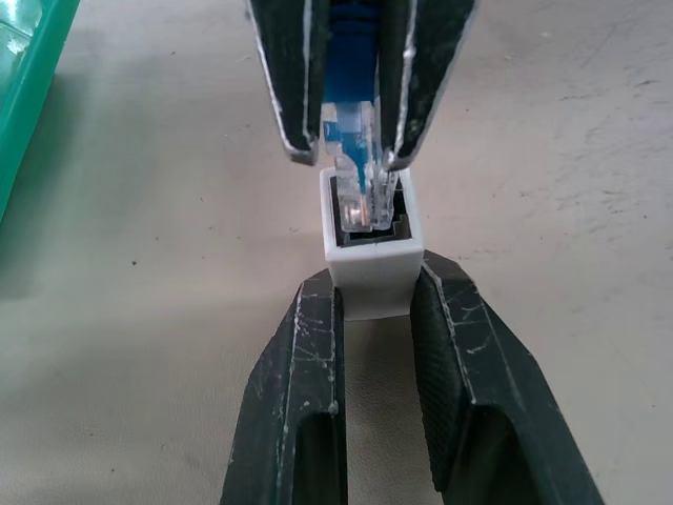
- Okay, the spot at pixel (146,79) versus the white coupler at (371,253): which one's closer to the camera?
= white coupler at (371,253)
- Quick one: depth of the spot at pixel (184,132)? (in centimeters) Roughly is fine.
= 14
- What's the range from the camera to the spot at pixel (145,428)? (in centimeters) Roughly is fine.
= 9
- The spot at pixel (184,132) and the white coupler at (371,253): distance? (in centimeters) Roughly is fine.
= 9
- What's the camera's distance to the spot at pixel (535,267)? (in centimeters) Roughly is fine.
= 11
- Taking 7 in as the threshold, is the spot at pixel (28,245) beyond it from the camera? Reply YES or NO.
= NO
